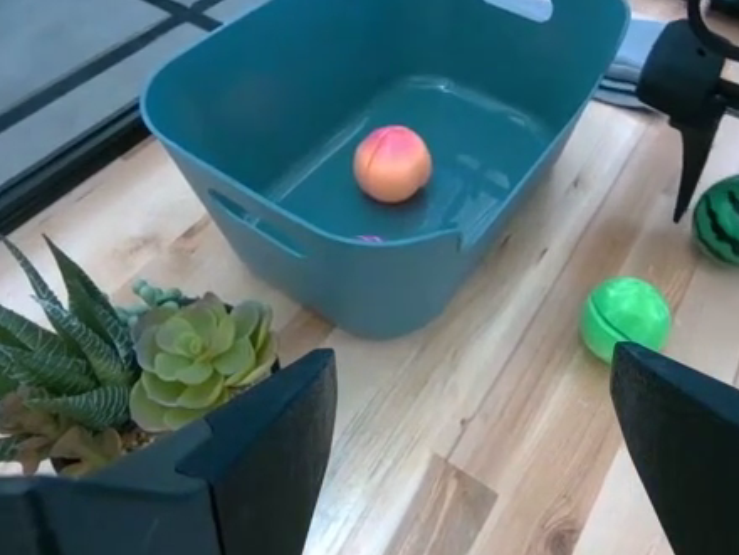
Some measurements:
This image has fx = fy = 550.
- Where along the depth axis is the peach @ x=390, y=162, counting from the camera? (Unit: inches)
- 14.4 inches
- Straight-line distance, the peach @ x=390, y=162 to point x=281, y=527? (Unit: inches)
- 12.2 inches
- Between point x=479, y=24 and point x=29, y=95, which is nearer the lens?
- point x=479, y=24
